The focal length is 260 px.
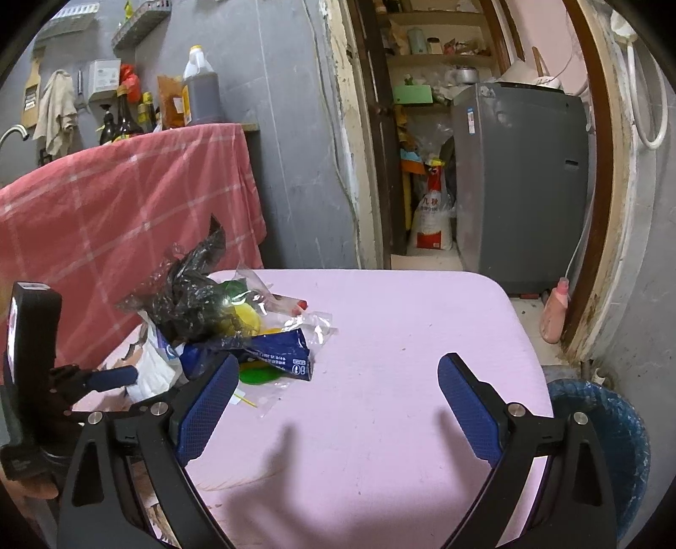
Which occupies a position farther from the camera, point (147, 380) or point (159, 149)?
point (159, 149)

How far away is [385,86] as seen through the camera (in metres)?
1.01

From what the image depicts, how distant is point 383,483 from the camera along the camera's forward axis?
0.11 meters

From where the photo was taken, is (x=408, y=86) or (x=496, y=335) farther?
(x=408, y=86)

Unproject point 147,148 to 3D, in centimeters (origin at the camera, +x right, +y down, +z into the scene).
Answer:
(-27.6, -19.5, 26.9)

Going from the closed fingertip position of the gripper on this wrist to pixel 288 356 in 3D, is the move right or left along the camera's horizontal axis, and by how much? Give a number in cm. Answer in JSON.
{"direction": "left", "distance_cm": 3.6}

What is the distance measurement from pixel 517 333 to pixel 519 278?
889 millimetres

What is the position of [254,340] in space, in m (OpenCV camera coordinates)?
(-0.061, 0.044, 0.185)

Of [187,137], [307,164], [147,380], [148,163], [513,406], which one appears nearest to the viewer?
[513,406]

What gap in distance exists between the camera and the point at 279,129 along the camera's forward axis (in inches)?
20.20

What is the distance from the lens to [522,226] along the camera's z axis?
2.451ft

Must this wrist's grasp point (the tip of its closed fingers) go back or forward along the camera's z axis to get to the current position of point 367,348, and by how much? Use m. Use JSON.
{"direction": "forward", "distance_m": 0.077}

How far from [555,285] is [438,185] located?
0.80 m

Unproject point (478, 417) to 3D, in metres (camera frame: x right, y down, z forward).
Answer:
(0.047, 0.045, 0.068)

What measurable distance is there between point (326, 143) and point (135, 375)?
53.4 centimetres

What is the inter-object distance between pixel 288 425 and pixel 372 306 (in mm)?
143

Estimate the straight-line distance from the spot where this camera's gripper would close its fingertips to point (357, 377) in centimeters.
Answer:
6.3

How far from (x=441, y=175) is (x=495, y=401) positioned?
4.738 feet

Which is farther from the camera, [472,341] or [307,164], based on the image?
[307,164]

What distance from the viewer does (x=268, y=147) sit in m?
0.54

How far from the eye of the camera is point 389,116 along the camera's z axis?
1.06 meters

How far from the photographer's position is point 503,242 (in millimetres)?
805

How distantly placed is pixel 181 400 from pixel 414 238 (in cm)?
149.4

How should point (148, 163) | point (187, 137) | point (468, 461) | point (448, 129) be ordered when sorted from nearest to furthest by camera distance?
point (468, 461)
point (148, 163)
point (187, 137)
point (448, 129)

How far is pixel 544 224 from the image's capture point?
2.326 feet

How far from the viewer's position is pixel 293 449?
0.13m

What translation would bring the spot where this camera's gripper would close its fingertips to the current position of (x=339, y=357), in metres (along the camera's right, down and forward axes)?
(0.003, 0.024, 0.073)
